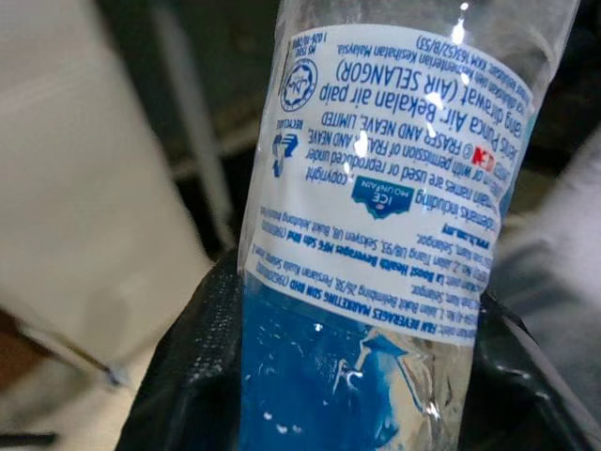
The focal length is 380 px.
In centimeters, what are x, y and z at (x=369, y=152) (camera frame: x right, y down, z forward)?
(1.1, -1.1, 6.1)

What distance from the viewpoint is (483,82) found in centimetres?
6.1

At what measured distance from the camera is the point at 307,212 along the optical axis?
0.063 meters

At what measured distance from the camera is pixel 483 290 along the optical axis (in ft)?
0.205

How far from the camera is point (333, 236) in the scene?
0.061 meters

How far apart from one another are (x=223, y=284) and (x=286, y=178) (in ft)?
0.070

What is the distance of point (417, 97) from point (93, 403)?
3.184ft

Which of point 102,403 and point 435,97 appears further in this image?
point 102,403

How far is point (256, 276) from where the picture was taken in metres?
0.065

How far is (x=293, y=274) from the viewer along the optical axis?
0.063 meters

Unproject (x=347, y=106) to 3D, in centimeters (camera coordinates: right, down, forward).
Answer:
(0.7, -1.9, 6.3)

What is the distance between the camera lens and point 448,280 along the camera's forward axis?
0.197ft

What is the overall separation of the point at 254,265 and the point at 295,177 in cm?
1.7

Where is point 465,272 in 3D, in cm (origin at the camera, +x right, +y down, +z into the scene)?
(2.6, 0.8, 6.0)

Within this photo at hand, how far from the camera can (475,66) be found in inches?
2.38

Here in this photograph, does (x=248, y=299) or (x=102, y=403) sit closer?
(x=248, y=299)

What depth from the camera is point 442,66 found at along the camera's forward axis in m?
0.061

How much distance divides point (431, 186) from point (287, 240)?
2.5cm

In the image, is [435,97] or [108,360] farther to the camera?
[108,360]
